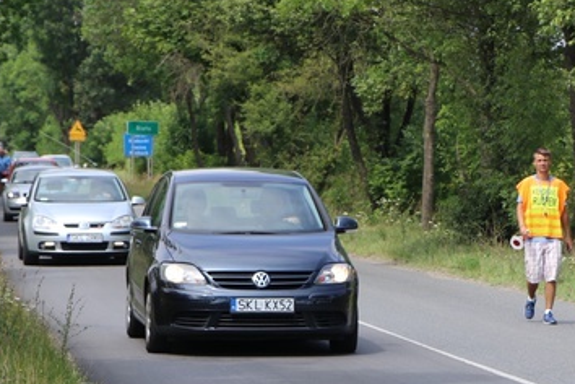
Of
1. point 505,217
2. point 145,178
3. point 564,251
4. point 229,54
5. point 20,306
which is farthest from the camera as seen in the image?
point 145,178

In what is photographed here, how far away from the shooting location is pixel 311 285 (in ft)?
53.6

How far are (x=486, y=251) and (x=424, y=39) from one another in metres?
4.69

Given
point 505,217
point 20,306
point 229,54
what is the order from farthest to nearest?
1. point 229,54
2. point 505,217
3. point 20,306

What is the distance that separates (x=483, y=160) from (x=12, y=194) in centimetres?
1941

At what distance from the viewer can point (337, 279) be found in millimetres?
16403

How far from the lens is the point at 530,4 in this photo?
101ft

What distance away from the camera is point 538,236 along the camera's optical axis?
803 inches

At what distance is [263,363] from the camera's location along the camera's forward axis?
632 inches

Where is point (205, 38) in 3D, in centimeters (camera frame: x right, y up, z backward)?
(-222, 416, -5120)

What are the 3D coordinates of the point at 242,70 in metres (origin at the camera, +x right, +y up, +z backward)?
(-1.18, 3.19, -49.81)

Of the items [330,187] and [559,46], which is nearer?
[559,46]

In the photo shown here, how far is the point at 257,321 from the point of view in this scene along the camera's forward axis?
53.2 ft

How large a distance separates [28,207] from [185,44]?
2057 centimetres

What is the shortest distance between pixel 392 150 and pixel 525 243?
30628mm

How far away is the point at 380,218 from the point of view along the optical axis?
144 ft

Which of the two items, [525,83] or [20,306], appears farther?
[525,83]

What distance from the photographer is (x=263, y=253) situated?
1652 cm

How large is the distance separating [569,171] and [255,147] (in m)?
22.8

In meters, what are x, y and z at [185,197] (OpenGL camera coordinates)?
(-0.96, -0.05, -17.81)

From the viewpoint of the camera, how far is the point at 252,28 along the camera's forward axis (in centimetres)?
4905

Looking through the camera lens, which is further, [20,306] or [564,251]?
[564,251]

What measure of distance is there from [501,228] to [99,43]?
106 feet
